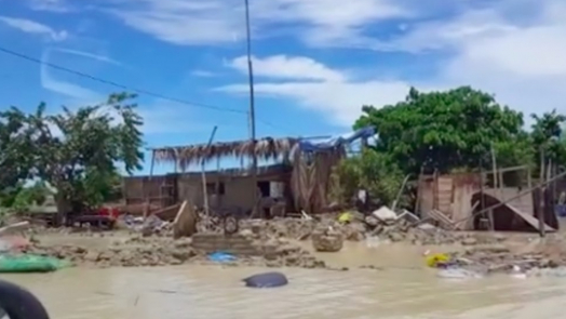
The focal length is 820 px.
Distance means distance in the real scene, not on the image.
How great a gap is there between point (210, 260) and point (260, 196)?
12548mm

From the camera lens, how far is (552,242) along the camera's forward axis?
19.2 m

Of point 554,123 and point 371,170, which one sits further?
point 554,123

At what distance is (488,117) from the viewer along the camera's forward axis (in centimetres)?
2941

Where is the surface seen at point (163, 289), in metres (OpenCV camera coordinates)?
(-1.86, 2.02, 12.83)

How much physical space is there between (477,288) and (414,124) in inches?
671

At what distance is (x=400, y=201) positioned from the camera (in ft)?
86.0

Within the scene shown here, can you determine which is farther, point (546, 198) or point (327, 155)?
point (327, 155)

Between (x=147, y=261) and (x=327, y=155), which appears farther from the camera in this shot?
(x=327, y=155)

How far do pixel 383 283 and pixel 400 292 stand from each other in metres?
1.02

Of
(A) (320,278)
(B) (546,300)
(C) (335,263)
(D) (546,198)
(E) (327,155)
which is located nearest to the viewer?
(B) (546,300)

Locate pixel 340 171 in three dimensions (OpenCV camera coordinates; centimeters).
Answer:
(191, 39, 2716)

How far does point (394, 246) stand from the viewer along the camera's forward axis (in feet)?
65.2

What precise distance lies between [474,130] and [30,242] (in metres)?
15.9

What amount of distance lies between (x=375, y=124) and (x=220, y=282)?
700 inches

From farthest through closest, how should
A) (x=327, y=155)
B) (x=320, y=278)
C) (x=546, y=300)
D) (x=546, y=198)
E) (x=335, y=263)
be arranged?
(x=327, y=155) > (x=546, y=198) > (x=335, y=263) > (x=320, y=278) > (x=546, y=300)

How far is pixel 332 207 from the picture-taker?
27.4 m

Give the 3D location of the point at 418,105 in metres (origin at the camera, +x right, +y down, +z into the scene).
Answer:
(5.00, -1.99, 30.24)

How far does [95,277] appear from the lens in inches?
571

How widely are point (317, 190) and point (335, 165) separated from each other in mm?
1103

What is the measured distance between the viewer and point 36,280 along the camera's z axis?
14236mm

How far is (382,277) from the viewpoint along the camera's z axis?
46.0 ft

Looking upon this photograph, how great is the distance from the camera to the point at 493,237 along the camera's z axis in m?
20.9
